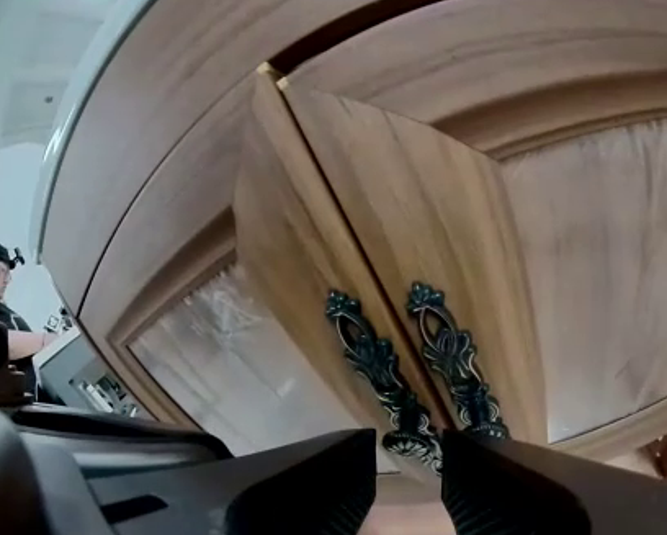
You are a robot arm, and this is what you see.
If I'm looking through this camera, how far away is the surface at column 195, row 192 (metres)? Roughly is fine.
roughly 0.10 metres
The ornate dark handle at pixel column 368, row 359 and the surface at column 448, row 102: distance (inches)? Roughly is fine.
roughly 4 inches
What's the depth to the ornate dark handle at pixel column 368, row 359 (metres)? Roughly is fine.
roughly 0.10 metres
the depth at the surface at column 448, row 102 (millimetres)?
roughly 58 millimetres
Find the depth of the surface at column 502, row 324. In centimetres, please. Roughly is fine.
roughly 8 centimetres
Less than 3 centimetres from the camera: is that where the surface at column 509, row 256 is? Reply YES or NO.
NO
